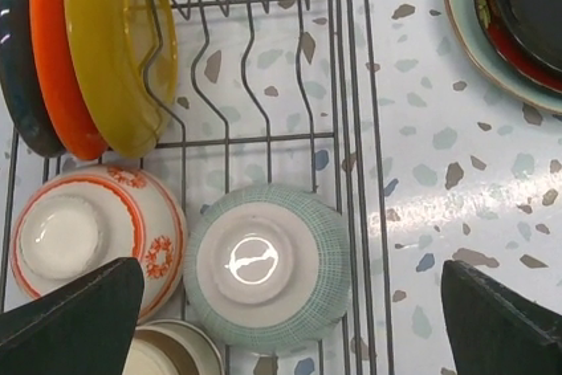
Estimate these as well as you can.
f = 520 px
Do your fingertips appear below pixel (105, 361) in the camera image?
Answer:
Nope.
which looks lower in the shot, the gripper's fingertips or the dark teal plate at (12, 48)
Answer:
The gripper's fingertips are lower in the shot.
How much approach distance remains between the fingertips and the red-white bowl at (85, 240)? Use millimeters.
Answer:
Close to 88 mm.
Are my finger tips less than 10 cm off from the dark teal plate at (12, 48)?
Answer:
Nope.
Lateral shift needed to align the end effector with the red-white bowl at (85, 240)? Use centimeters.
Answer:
12.1 cm to the left or so.
